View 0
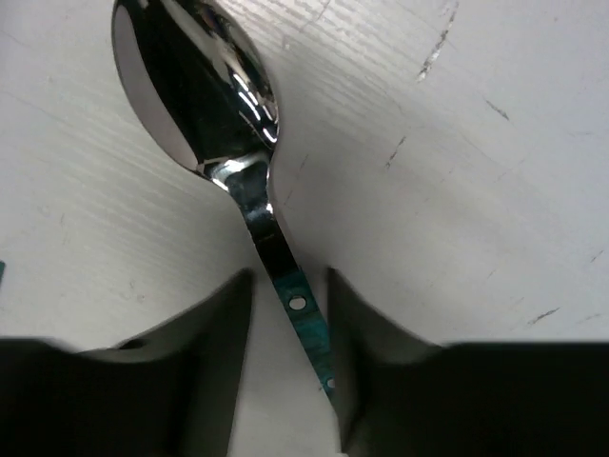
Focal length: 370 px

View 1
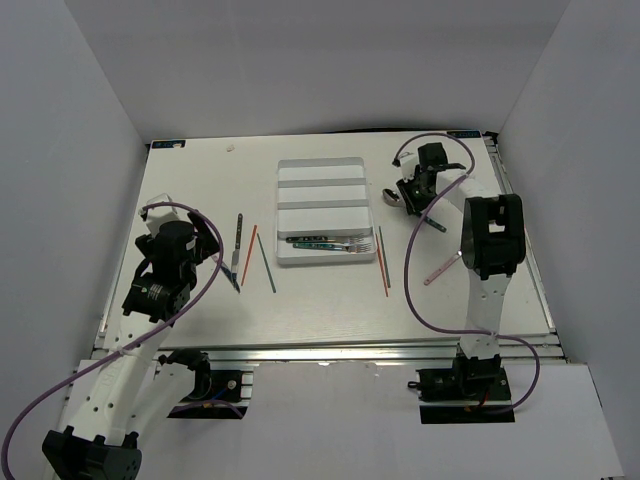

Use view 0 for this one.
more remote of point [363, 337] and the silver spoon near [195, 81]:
silver spoon near [195, 81]
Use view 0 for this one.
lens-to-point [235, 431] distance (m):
0.103
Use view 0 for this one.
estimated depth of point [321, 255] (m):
0.147
